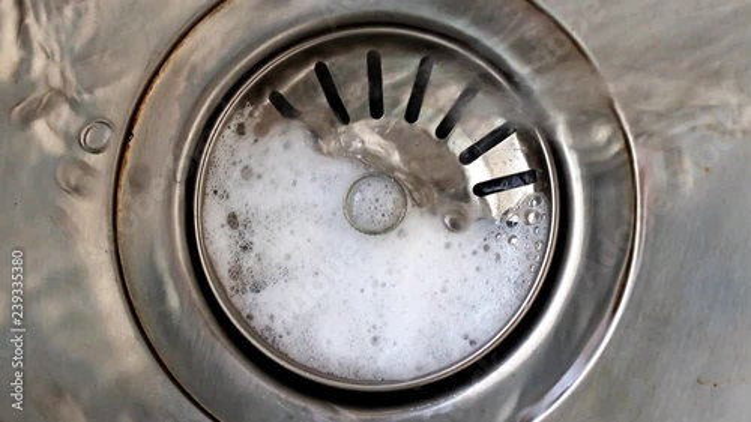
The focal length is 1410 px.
Give me a length estimate for the drain slot at (x=374, y=84). Use a full sentence.
The estimate for the length of the drain slot at (x=374, y=84) is 1.5 centimetres.
I'm curious how wide the drain strainer at (x=374, y=209) is. Use a full sentence.
The span of the drain strainer at (x=374, y=209) from edge to edge is 7.9 centimetres.
How wide should I open the fingers to get around the drain slot at (x=374, y=84)? Use a full sentence.
The span of the drain slot at (x=374, y=84) from edge to edge is 0.3 centimetres.
Longest visible extent of the dark slot opening at (x=505, y=183)? Use a full sentence.
The estimated length of the dark slot opening at (x=505, y=183) is 1.5 centimetres.
Could you work out the distance between the drain strainer at (x=374, y=209) and the dark slot opening at (x=505, y=183)? Use a full sentence.
The 3D distance between the drain strainer at (x=374, y=209) and the dark slot opening at (x=505, y=183) comes to 2.9 centimetres.
